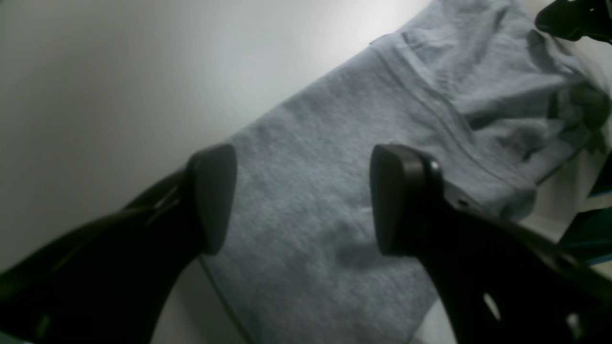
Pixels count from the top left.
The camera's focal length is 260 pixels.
From the lens, the spot at (308, 184) is about 0.201 m away.
Between the spot at (500, 209) and the spot at (352, 255), the one that comes first in depth is the spot at (352, 255).
Seen from the camera, the spot at (241, 144) lies at a depth of 0.206 m.
The photo places the spot at (227, 308) at a depth of 0.182 m.
